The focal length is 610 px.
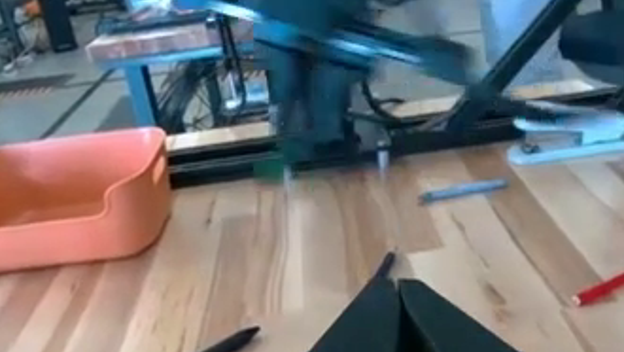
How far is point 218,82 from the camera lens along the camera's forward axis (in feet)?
8.88

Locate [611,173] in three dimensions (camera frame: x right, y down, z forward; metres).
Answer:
(0.295, -0.003, 0.586)

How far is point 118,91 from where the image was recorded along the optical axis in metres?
4.22

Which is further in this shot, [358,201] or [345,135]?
[345,135]

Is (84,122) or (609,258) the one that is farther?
(84,122)

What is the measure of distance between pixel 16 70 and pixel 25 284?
17.310ft

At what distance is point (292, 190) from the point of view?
65.9cm

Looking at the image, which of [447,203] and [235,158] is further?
[235,158]

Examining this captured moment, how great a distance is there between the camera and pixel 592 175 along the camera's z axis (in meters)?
0.59

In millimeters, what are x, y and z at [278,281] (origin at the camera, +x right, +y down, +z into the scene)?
(-26, 86, 501)

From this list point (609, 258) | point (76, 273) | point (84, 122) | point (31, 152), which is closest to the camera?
point (609, 258)

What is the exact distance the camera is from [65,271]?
569 mm

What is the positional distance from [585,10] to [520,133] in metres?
0.16

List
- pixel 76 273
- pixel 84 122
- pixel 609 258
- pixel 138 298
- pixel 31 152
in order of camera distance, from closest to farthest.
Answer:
pixel 609 258 → pixel 138 298 → pixel 76 273 → pixel 31 152 → pixel 84 122

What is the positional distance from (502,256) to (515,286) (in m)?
0.04

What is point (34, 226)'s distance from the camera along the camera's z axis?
55.1cm

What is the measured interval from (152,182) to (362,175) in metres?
0.22

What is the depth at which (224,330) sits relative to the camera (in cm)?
45.2

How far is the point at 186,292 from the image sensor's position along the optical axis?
506mm

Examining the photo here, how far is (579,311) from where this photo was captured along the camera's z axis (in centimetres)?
41.1

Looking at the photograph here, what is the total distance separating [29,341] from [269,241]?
0.21m

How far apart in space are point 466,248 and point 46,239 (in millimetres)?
369

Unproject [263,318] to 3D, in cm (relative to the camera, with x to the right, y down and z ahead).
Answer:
(-3.5, 10.7, 45.8)
